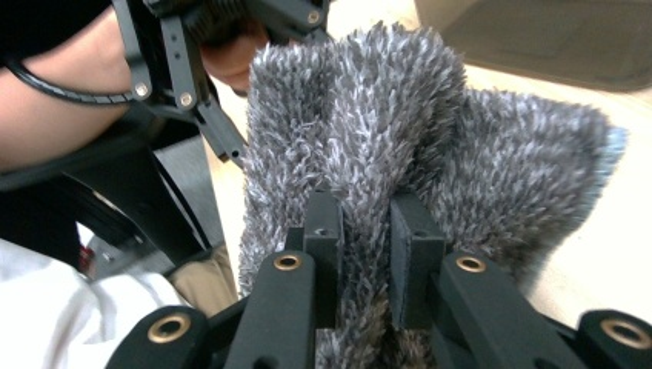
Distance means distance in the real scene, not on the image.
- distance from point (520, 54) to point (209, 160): 12.3 inches.
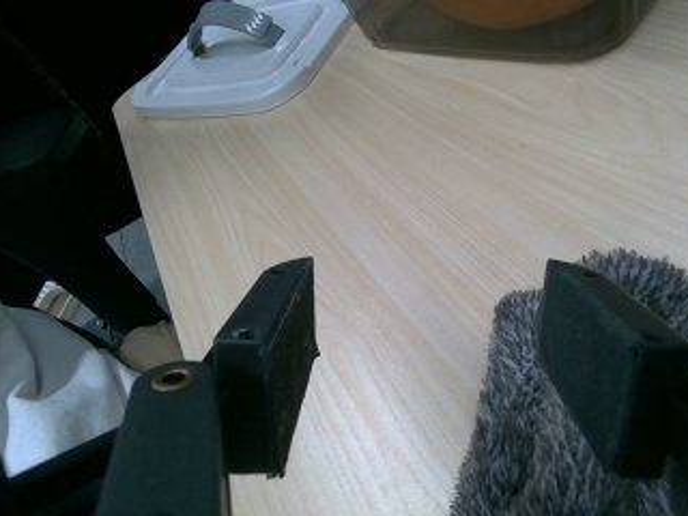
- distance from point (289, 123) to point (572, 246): 9.2 inches.
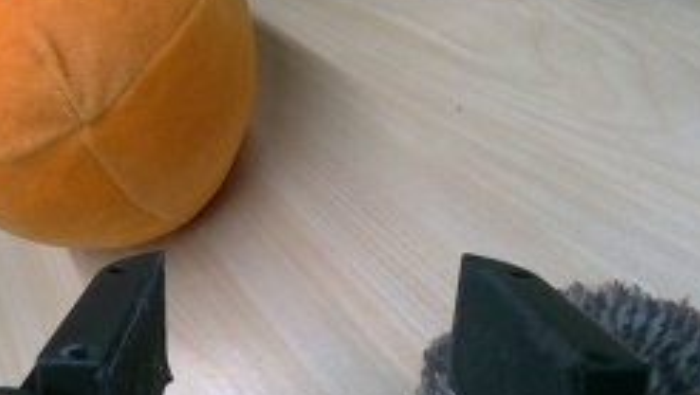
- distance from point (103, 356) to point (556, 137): 6.9 inches.
